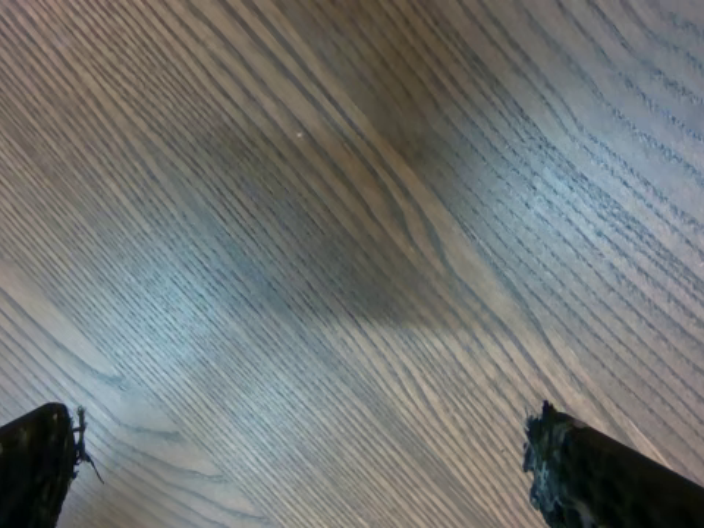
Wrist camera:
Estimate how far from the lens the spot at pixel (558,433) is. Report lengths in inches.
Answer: 4 in, roughly.
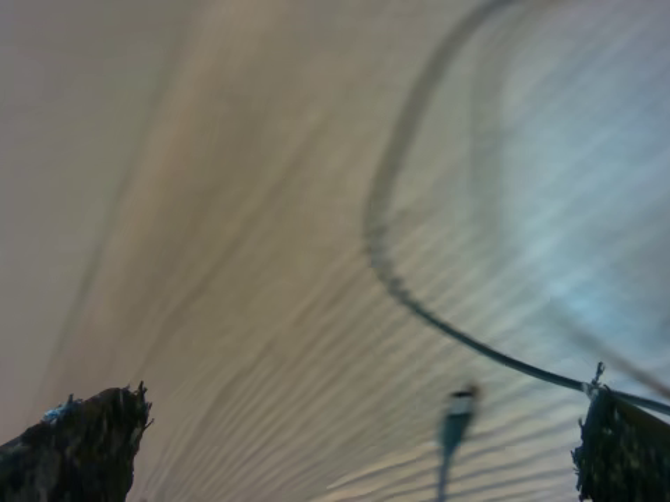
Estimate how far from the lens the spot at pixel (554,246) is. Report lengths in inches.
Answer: 8 in, roughly.
